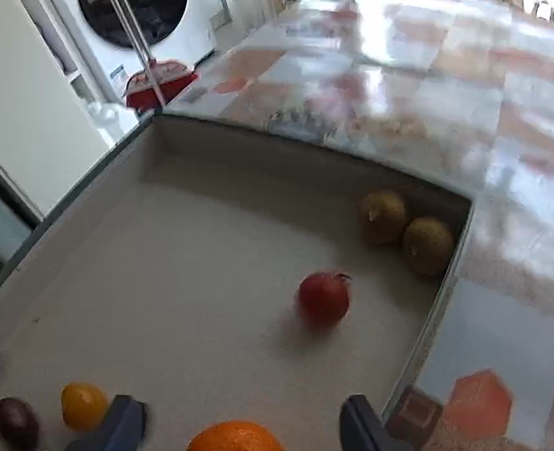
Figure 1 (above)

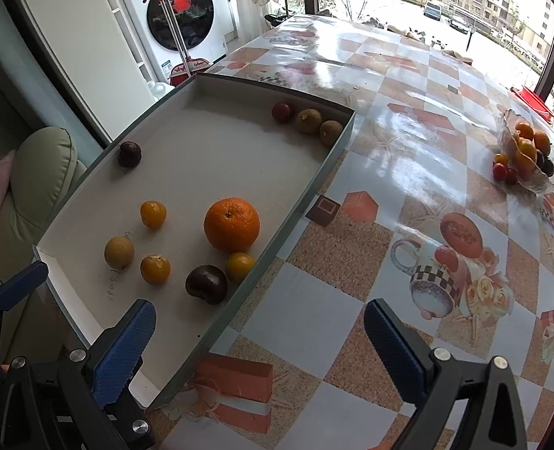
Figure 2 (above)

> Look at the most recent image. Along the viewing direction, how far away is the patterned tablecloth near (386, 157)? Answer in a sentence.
I'd say 8.9 inches.
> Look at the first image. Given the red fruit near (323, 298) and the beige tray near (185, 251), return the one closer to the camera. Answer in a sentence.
It looks like the red fruit is nearer.
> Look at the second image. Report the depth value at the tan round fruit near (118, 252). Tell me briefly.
6.5 inches or so.
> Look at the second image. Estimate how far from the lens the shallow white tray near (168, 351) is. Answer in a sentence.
That's 5.9 inches.
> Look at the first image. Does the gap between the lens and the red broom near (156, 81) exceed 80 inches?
No.
